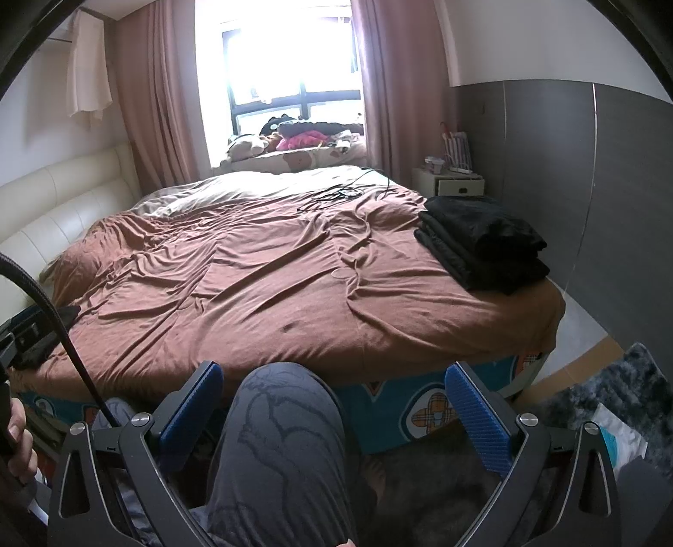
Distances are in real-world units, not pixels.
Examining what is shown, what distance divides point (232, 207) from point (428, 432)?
1035mm

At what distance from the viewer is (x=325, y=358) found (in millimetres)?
364

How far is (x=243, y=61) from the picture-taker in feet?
5.32

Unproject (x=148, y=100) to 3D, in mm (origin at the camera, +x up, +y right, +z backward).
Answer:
(1114, -1173, -1138)

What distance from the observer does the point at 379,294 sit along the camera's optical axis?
1.541 feet

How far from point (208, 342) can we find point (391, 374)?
29.4 centimetres

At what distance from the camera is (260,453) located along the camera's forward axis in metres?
0.20

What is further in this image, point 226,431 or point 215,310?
point 215,310

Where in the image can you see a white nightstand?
[449,181]

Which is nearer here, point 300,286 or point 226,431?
point 226,431

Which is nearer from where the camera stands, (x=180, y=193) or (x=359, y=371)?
(x=359, y=371)

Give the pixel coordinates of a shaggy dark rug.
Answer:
[617, 397]

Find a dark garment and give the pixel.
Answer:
(44, 336)

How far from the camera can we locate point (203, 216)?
101.1 centimetres

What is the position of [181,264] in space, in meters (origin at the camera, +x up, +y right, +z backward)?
(0.028, -0.423, -0.660)

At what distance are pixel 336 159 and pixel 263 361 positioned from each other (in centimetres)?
151.6

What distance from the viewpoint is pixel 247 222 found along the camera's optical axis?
862 mm

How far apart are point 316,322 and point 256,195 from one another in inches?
34.14

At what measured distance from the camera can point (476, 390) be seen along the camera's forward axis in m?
0.09

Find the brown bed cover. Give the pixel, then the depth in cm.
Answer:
(260,276), 56.4 cm

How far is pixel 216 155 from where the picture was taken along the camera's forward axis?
5.152ft
